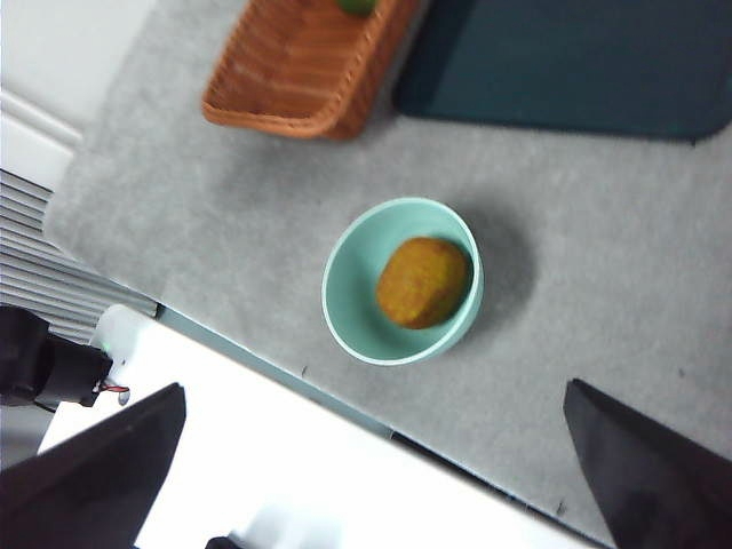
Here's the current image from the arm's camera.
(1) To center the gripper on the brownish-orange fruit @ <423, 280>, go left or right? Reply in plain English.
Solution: Easy: right.
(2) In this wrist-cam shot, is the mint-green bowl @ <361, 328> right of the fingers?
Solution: no
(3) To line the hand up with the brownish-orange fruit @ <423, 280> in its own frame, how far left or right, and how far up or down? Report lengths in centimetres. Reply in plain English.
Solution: You'd move 3.3 cm to the right and 6.1 cm down.
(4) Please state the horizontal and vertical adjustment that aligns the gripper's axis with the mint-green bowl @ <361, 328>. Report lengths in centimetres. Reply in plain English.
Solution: The in-plane displacement from the gripper axis to the mint-green bowl @ <361, 328> amounts to 1.0 cm to the left and 10.3 cm down.
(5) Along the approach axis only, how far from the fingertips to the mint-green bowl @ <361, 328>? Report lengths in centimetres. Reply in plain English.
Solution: 23.3 cm ahead.
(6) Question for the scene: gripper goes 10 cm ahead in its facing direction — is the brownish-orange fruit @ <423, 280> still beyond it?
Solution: yes
